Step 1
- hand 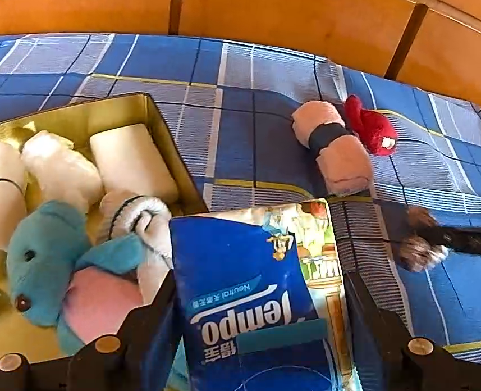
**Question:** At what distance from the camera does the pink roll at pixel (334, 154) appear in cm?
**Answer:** 31.7 centimeters

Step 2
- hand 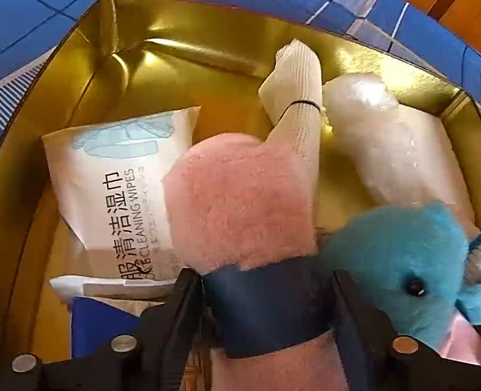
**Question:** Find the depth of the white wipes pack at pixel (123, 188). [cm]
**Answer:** 14.5 centimeters

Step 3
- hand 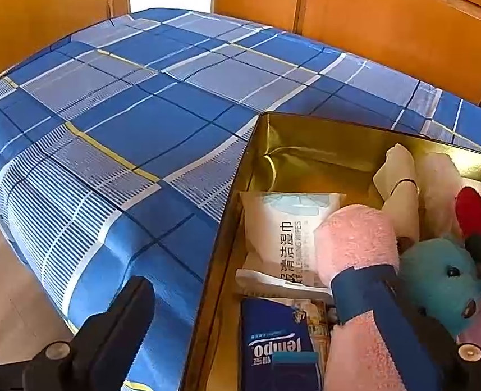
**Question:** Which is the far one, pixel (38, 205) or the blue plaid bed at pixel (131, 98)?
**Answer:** The blue plaid bed at pixel (131, 98)

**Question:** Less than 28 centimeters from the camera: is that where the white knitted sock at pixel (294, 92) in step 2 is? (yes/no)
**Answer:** Yes

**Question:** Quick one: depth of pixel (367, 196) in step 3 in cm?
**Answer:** 30.5 centimeters

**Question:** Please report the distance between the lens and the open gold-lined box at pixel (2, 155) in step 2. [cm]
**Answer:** 11.6 centimeters

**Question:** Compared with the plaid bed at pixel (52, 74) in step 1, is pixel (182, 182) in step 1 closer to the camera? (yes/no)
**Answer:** Yes

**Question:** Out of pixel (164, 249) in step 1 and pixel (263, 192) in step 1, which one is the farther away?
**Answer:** Pixel (263, 192) in step 1

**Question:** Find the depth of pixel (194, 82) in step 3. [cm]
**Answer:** 43.9 centimeters

